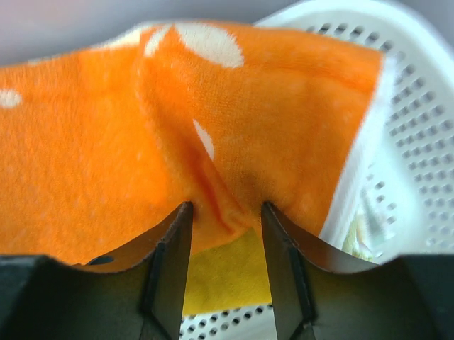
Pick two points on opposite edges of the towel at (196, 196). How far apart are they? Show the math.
Actual size ~ 16.7 cm
Edges: (196, 22), (196, 312)
Size in pixels = 312 - 22 = 290 px
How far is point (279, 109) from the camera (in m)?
0.15
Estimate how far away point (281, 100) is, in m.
0.14
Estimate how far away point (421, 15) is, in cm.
18.6
